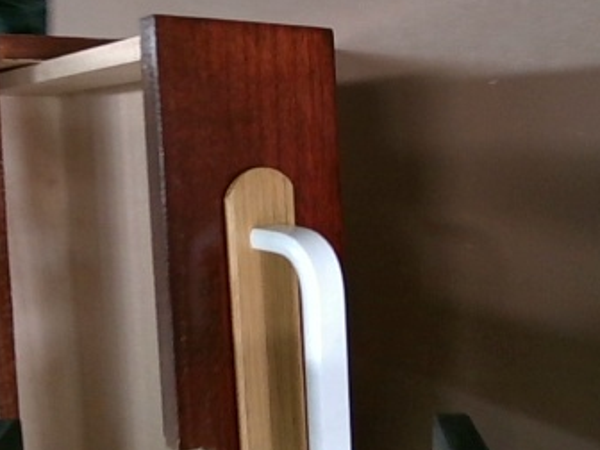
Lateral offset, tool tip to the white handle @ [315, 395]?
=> Right: 2.5 centimeters.
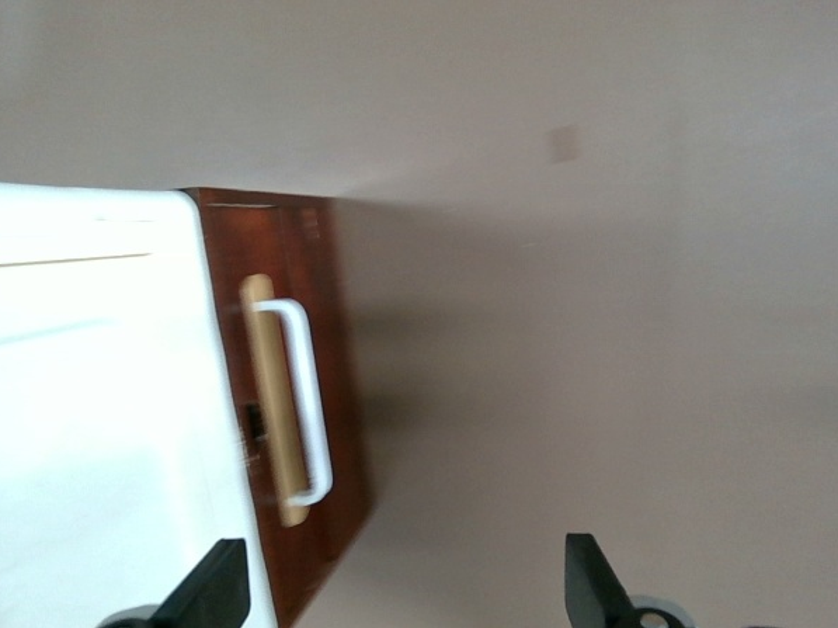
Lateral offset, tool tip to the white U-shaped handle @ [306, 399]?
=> Left: 9.6 centimeters.
